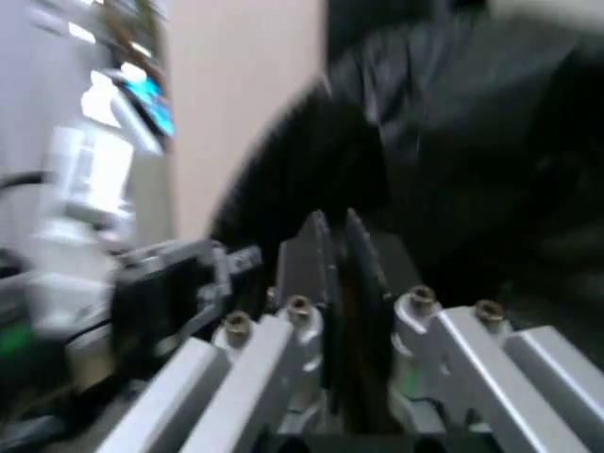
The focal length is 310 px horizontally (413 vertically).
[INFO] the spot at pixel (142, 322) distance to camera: 16.2 centimeters
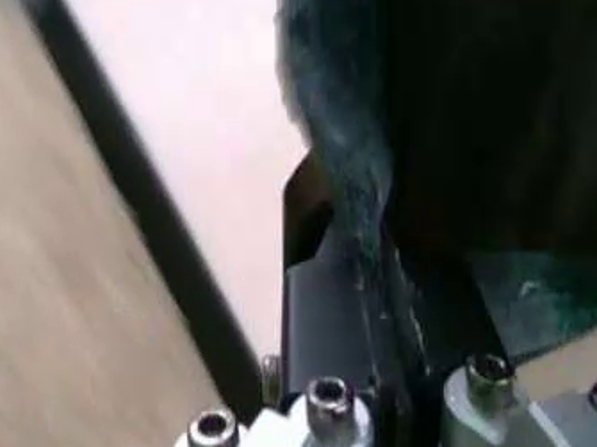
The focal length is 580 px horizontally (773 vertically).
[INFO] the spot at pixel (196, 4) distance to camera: 65.5 centimeters
